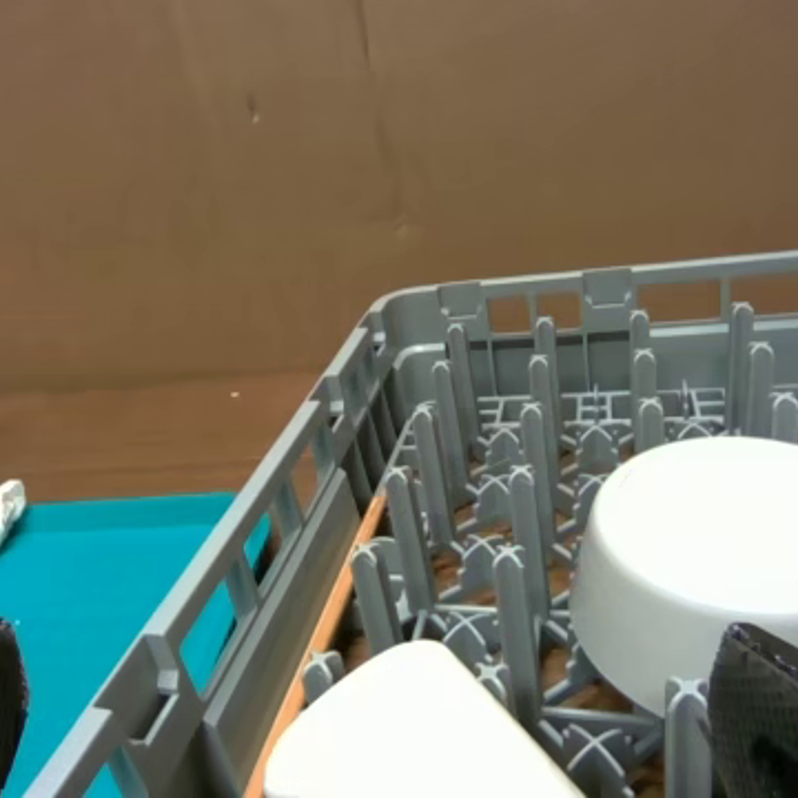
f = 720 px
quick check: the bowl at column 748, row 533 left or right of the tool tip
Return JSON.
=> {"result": "right"}
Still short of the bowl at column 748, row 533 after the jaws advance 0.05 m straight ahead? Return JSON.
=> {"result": true}
